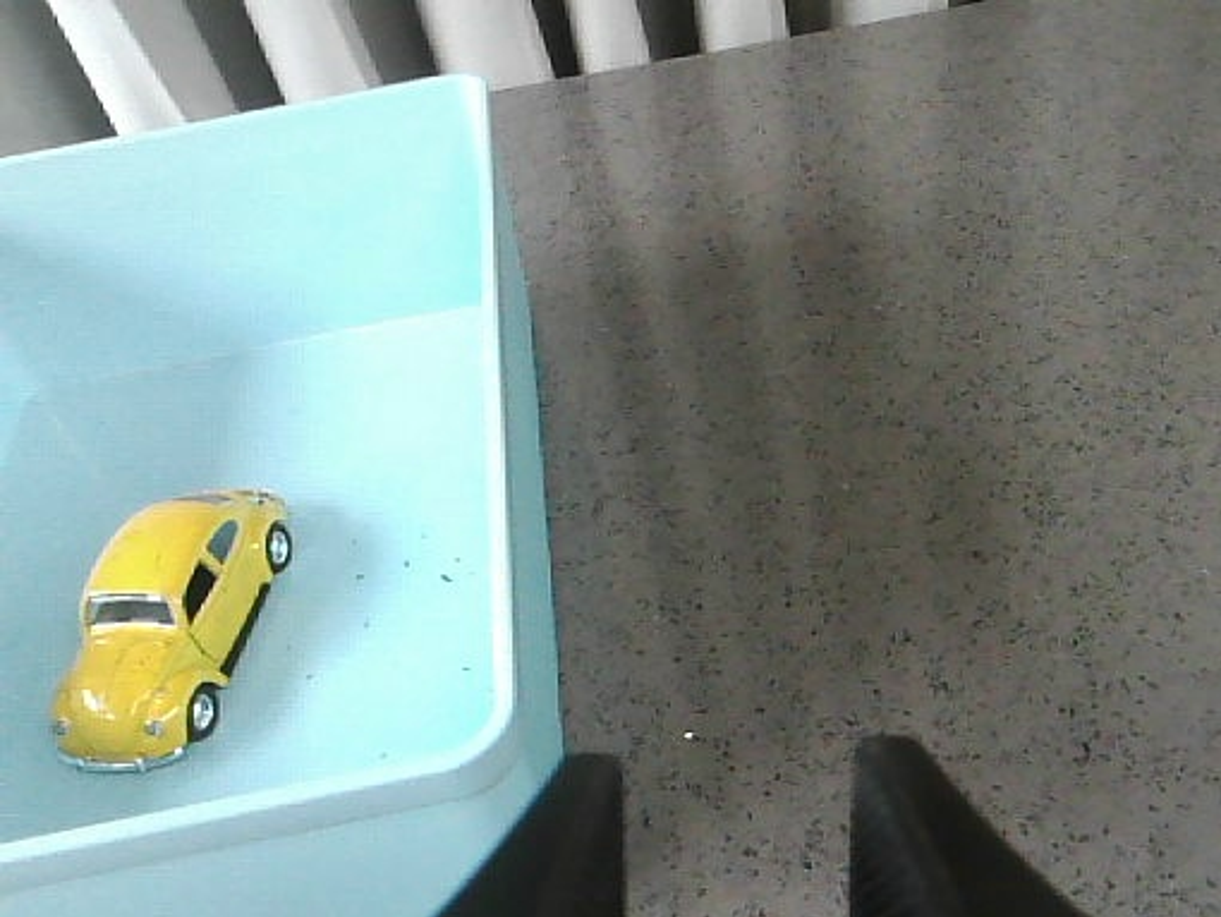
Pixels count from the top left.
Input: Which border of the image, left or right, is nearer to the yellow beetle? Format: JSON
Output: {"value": "left"}
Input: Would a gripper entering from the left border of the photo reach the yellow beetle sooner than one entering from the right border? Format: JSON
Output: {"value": "yes"}
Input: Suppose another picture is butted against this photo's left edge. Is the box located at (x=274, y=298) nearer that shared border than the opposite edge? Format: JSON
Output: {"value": "yes"}
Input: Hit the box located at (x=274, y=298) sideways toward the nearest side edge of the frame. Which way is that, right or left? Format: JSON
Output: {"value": "left"}
